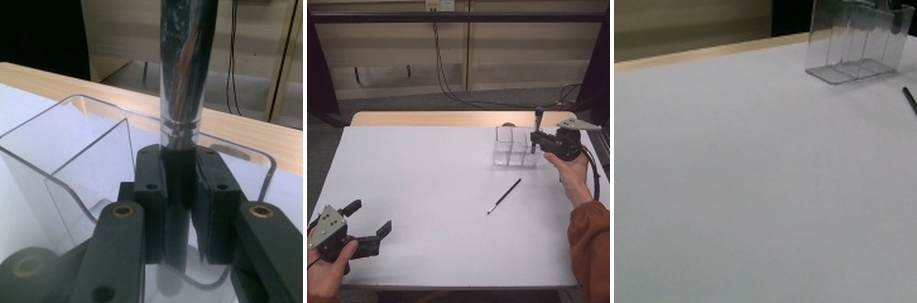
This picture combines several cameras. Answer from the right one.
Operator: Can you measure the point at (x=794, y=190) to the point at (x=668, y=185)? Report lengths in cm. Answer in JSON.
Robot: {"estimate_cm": 9.5}
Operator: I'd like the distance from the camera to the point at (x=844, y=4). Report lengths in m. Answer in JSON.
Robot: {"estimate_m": 0.403}
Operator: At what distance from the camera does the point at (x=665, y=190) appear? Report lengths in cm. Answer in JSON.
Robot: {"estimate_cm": 25.5}
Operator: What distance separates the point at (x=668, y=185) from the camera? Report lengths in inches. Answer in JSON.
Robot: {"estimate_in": 10.2}
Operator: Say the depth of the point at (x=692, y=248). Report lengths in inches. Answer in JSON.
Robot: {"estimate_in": 8.4}
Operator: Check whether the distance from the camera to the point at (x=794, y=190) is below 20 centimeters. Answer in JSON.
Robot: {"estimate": false}
